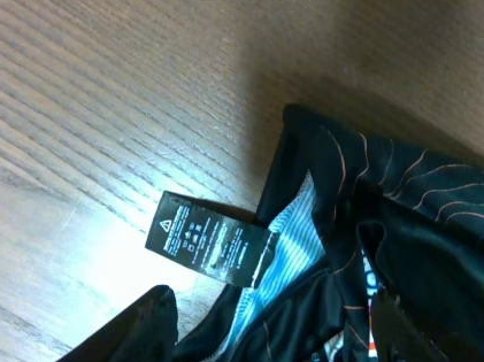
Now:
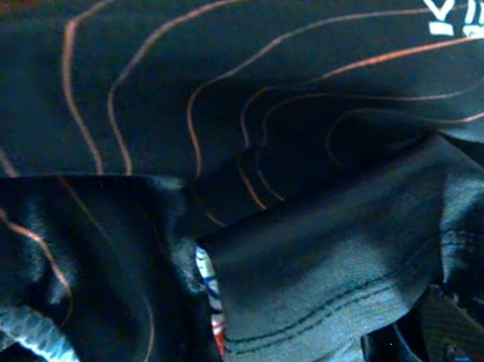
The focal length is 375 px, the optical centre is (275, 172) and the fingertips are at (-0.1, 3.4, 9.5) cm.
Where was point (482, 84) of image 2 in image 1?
out of view
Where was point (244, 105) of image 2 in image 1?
[443, 205]
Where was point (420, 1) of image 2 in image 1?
out of view
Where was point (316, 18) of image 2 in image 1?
out of view
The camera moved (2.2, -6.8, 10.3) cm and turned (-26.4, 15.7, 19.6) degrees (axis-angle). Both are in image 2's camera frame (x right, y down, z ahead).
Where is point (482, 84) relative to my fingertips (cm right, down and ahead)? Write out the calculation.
In image 1: out of view, so can't triangulate
Depth ~ 11.3 cm
Right of the camera = (x - centre x) * depth / focal length = (482 - 275) * 11.3 / 375 = 6.2 cm
Down from the camera = (y - centre y) * depth / focal length = (84 - 172) * 11.3 / 375 = -2.7 cm
Offset = (right, down, depth) - fingertips = (6.2, -2.7, 11.3) - (-0.1, 3.4, 9.5) = (6.3, -6.1, 1.8) cm
Between the fingers? no
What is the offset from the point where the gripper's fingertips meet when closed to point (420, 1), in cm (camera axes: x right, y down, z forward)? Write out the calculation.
In image 1: out of view, so can't triangulate
Depth ~ 9.3 cm
Right of the camera = (x - centre x) * depth / focal length = (420 - 275) * 9.3 / 375 = 3.6 cm
Down from the camera = (y - centre y) * depth / focal length = (1 - 172) * 9.3 / 375 = -4.2 cm
Offset = (right, down, depth) - fingertips = (3.6, -4.2, 9.3) - (-0.1, 3.4, 9.5) = (3.7, -7.6, -0.2) cm
Between the fingers? no
